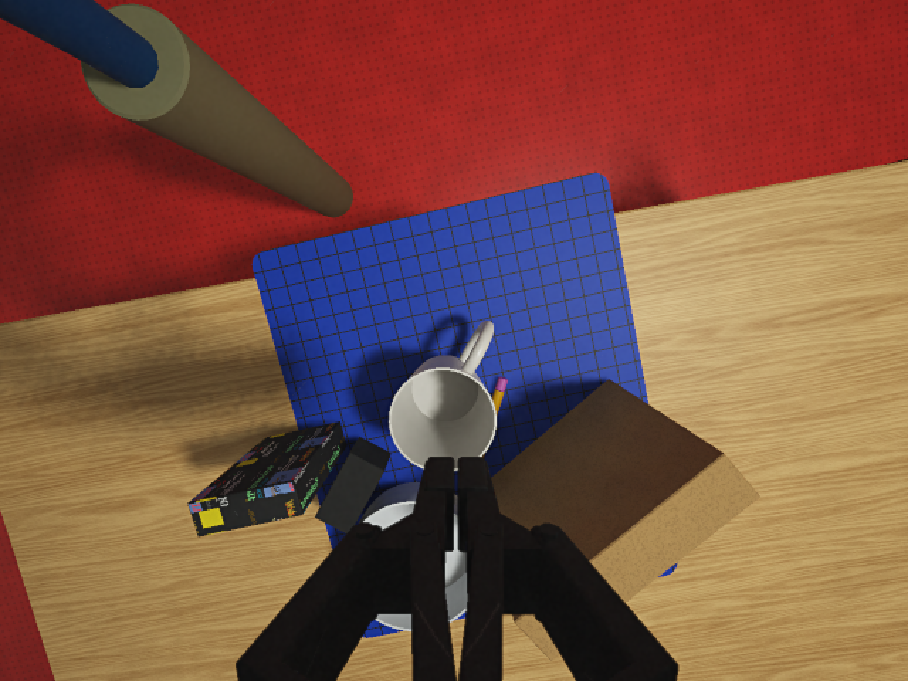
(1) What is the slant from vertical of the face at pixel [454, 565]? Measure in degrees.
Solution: 90
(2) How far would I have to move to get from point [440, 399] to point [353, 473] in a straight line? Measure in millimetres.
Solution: 100
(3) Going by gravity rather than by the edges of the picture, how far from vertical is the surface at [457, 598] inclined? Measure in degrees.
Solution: 4
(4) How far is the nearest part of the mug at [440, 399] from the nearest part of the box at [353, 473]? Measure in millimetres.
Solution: 46
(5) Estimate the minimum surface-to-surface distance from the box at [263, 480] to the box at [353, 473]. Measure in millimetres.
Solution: 6
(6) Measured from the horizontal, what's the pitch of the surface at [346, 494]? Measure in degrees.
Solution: 0
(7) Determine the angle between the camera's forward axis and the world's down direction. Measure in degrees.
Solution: 8
